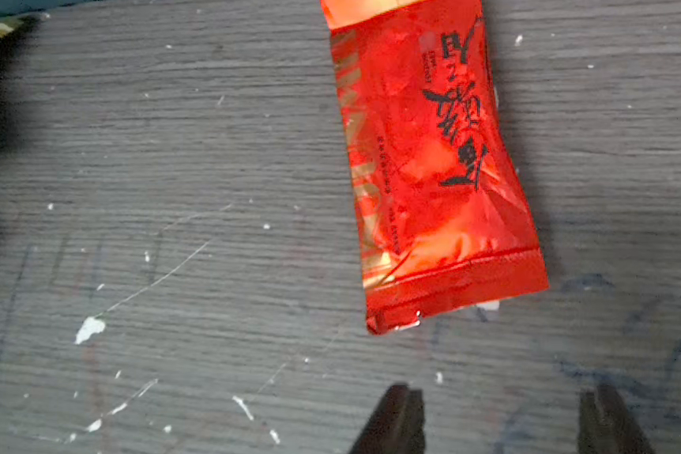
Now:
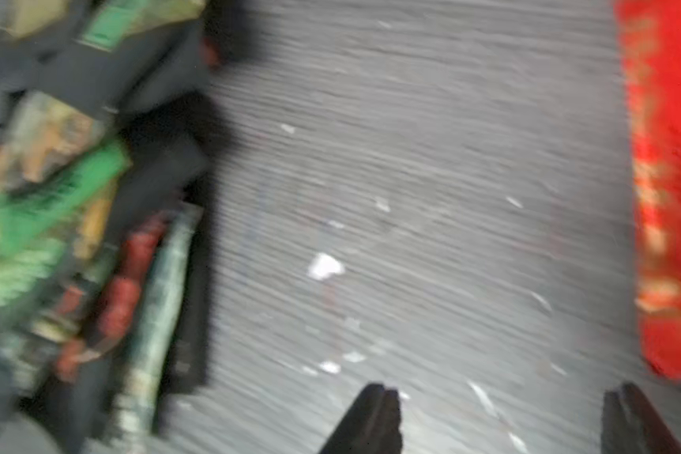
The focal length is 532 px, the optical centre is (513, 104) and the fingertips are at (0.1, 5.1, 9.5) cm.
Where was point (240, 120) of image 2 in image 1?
out of view
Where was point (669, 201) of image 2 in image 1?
[377, 192]
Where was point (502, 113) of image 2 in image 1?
[254, 153]
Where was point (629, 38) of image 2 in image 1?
[341, 72]
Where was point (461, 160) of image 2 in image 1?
[219, 201]
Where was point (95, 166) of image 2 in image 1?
out of view
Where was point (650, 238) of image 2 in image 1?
[367, 226]
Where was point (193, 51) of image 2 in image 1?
out of view
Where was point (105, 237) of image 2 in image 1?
out of view
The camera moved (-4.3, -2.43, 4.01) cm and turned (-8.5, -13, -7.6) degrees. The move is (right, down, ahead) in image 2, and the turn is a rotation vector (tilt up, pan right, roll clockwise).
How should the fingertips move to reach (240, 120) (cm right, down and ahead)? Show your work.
In image 1: out of view, so can't triangulate
Depth by eye ~ 20.0 cm
Right of the camera = (x - centre x) * depth / focal length = (240 - 513) * 20.0 / 532 = -10.3 cm
Down from the camera = (y - centre y) * depth / focal length = (120 - 104) * 20.0 / 532 = 0.6 cm
Offset = (right, down, depth) - fingertips = (-10.3, 0.6, 20.0) - (0.1, 5.1, 9.5) = (-10.4, -4.5, 10.5) cm
If I closed now, would that point be between the fingertips? no
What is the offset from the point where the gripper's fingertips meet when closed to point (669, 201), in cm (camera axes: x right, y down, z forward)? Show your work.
In image 1: (377, 192)
Lens distortion: small
Without the rotation = (377, 192) rotated by (8.5, 13, 7.6) degrees = (496, 101)
Shift in x = 496 - 669 = -173 px
Pixels from centre = 496 - 513 = -17 px
Depth = (focal length * move right - pixels from centre * move ahead) / shift = (532 * (-4.3) - (-17) * 4.01) / (-173) = (-2287.6 - (-68.17)) / (-173) = -2219.43 / (-173) = 12.8 cm
Right of the camera = (x - centre x) * depth / focal length = (669 - 513) * 12.8 / 532 = 3.8 cm
Down from the camera = (y - centre y) * depth / focal length = (201 - 104) * 12.8 / 532 = 2.3 cm
Offset = (right, down, depth) - fingertips = (3.8, 2.3, 12.8) - (0.1, 5.1, 9.5) = (3.7, -2.8, 3.3) cm
If I closed now, would that point be between the fingertips? no
